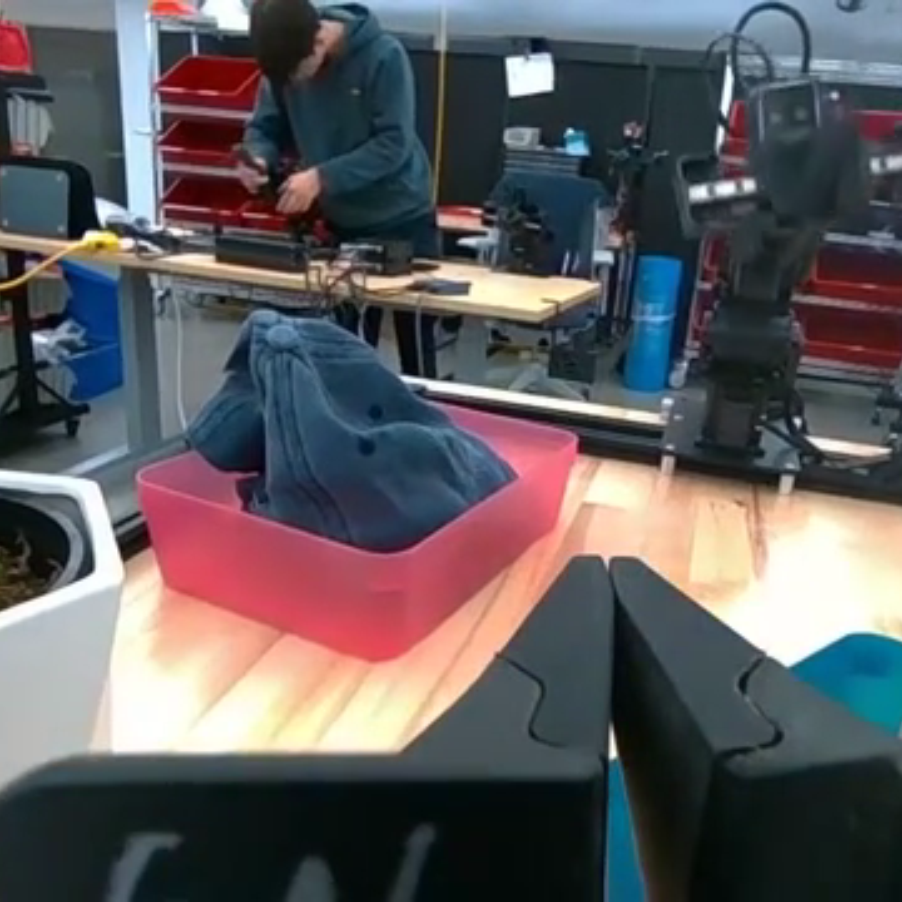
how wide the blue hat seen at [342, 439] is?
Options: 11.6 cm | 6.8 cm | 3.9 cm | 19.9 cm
11.6 cm

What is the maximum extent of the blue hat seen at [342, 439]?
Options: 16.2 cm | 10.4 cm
16.2 cm

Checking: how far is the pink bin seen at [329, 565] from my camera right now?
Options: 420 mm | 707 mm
420 mm

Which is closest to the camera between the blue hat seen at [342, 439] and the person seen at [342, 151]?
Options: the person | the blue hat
the blue hat

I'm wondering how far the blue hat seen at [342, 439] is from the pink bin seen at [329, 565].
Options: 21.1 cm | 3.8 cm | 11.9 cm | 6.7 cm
6.7 cm

